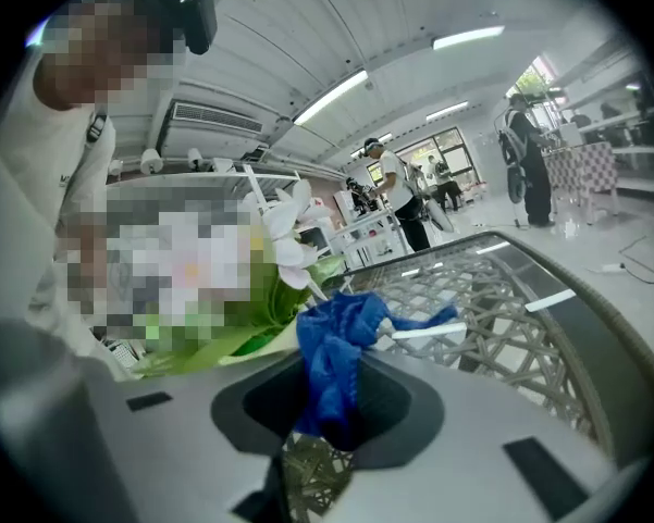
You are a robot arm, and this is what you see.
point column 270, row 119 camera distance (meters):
2.07
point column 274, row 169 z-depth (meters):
3.03
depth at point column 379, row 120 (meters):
3.09
